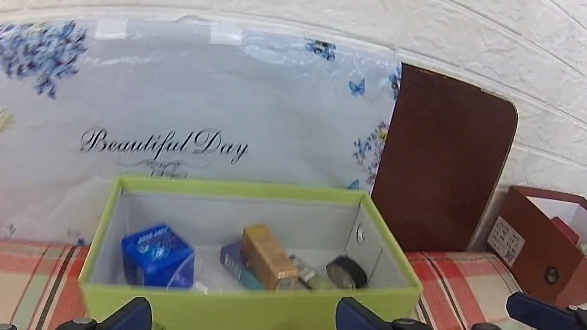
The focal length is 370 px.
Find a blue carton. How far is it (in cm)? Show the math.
Location: (158, 259)
Opposite edges: (123, 256), (194, 256)
Size in the image = 194 - 123 = 71 px
Real size ~ 6.8 cm
Depth = focal length * real size / size in the image = 370 * 6.8 / 71 = 35.4 cm
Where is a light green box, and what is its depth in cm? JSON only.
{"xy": [317, 225], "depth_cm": 42.2}
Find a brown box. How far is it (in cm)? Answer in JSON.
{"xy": [551, 267], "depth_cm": 36.7}
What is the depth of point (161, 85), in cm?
32.7
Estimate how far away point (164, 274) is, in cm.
32.8
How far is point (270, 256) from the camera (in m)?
0.351
